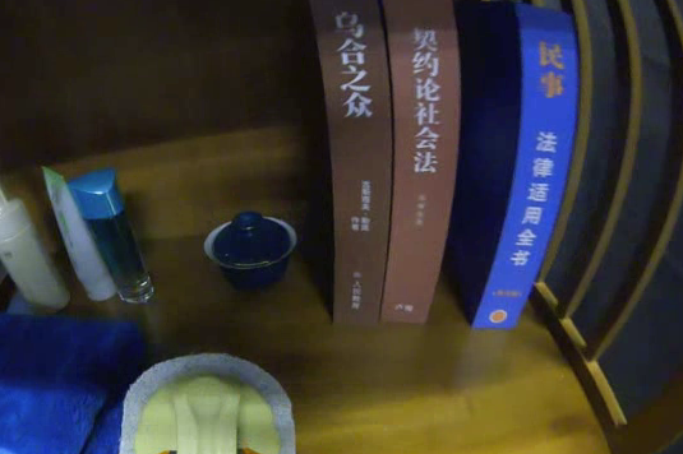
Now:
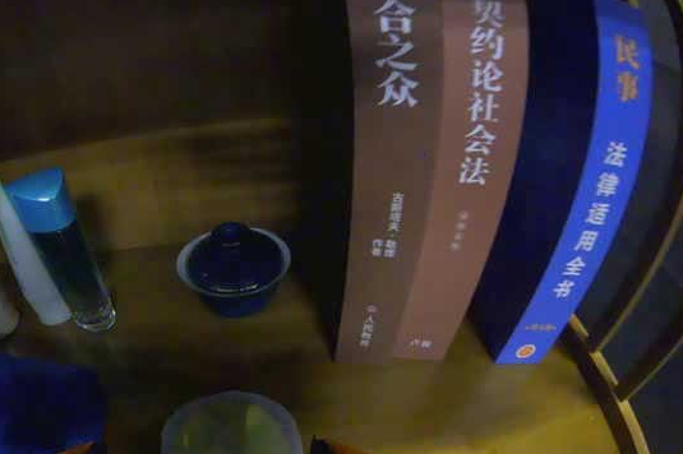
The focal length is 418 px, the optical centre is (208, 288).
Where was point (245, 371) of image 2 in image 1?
[261, 331]
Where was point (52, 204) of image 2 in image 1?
[106, 196]
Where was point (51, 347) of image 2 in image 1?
[100, 316]
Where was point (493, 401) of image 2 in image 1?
[471, 359]
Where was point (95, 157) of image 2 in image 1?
[136, 159]
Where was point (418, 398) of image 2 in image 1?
[403, 353]
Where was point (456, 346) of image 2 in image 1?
[434, 310]
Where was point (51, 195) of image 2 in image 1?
[105, 189]
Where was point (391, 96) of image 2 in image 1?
[353, 110]
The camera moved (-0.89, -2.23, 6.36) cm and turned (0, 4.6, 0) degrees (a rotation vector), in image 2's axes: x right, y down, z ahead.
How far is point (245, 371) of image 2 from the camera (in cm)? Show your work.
In image 1: (261, 331)
Lens distortion: too large to triangulate
Depth by eye ≈ 25.9 cm
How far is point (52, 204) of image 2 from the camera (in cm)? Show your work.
In image 1: (106, 196)
Lens distortion: too large to triangulate
Depth by eye ≈ 22.7 cm
